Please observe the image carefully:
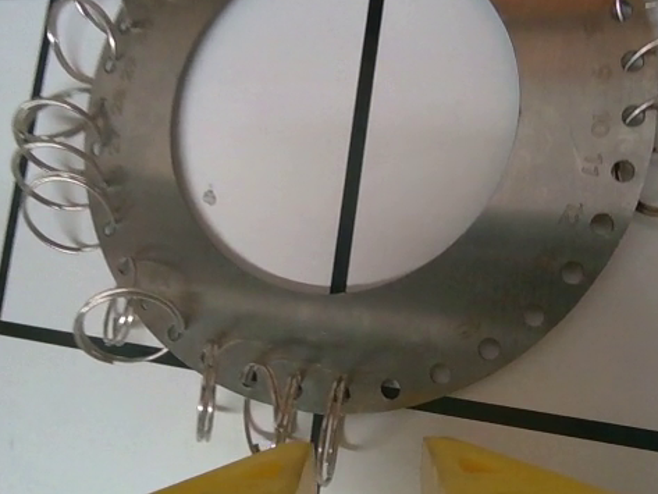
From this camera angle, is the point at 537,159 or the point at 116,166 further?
the point at 116,166

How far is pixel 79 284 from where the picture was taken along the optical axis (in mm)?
151

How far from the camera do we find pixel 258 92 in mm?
142

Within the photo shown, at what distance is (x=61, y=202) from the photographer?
0.515 feet

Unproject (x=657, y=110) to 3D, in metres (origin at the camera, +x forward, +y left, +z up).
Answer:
(0.111, -0.068, 0.028)

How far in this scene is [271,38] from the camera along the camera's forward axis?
5.63 inches

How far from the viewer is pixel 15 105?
167mm

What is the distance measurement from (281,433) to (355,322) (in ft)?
0.102

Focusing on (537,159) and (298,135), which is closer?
(537,159)

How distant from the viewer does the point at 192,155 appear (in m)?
0.146

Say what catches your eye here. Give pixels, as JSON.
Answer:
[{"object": "keyring", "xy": [565, 135]}]

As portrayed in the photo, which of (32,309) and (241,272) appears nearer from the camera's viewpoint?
(241,272)

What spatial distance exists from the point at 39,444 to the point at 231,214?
0.265 ft

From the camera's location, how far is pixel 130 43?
15.6 cm

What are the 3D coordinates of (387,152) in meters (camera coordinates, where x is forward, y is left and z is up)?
(0.129, -0.014, 0.022)

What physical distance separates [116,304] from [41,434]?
1.62 inches

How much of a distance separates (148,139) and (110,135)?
1.3 cm

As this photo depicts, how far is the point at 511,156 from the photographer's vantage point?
0.117m
